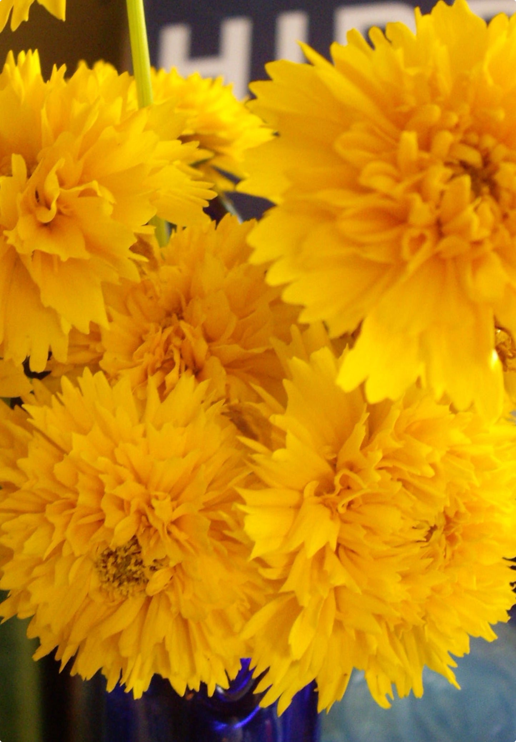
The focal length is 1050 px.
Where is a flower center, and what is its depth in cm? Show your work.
Location: (124, 568)
Endpoints: (97, 558), (149, 578)
Span in pixels = √((149 - 97)² + (578 - 558)²) = 56 px
True span ≈ 1.0 cm
Depth = focal length · true span / span in pixels = 1050 · 1.0 / 56 = 18.8 cm
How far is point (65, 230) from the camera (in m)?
0.178
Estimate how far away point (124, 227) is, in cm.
17.2
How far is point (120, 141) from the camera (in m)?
0.177
